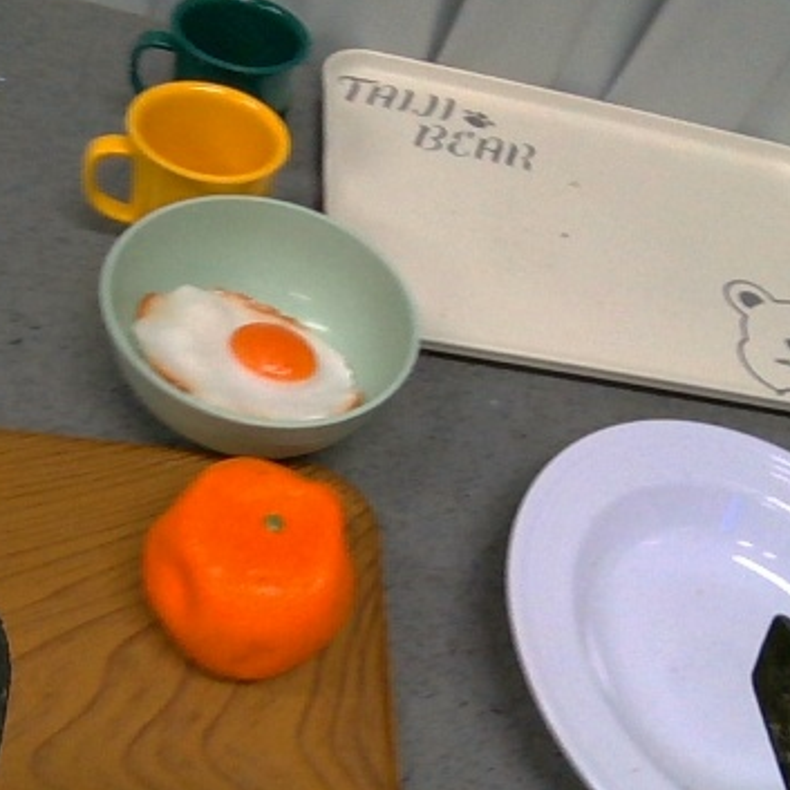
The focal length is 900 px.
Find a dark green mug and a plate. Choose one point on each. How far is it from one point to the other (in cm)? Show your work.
Dark green mug: at (231, 39), depth ~ 50.1 cm
Plate: at (585, 236), depth ~ 54.8 cm
Gap across the image ~ 23.6 cm
Depth gap = 54.8 - 50.1 = 4.7 cm
Total distance = sqrt(gap across the image**2 + depth gap**2) = sqrt(23.6**2 + 4.7**2) = 24.1 cm
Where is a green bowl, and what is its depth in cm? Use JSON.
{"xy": [276, 251], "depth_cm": 41.9}
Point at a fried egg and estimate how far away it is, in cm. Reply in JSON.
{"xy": [220, 345], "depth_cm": 39.0}
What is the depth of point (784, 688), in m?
0.095
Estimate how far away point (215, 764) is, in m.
0.300
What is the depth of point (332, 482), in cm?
37.9
